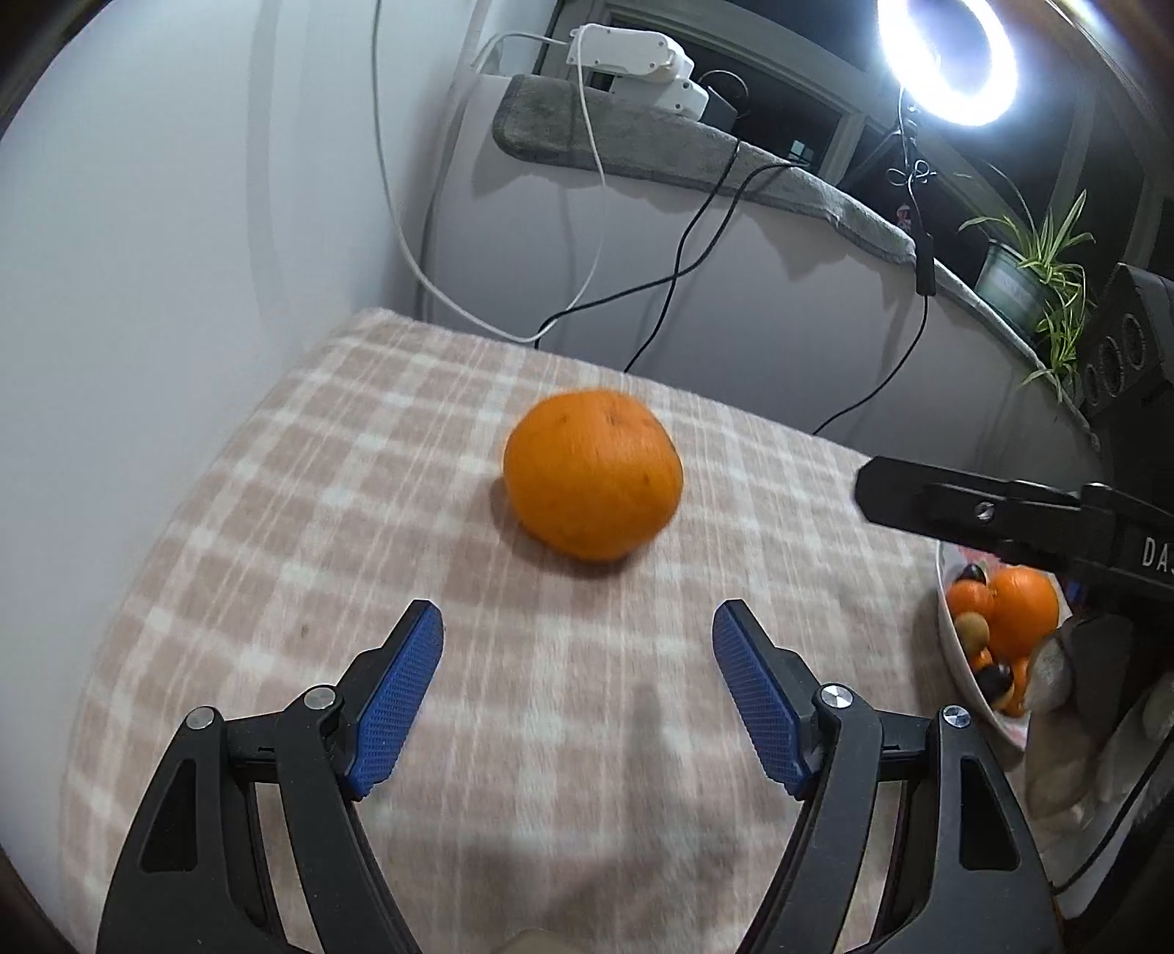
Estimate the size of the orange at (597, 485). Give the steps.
Real size ≈ 6.6 cm
Opposite edges: (553, 396), (630, 551)
Apparent size = √((630 - 553)² + (551 - 396)²) = 173 px
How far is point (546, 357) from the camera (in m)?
0.29
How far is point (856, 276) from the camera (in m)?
0.36
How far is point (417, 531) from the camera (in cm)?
17.2
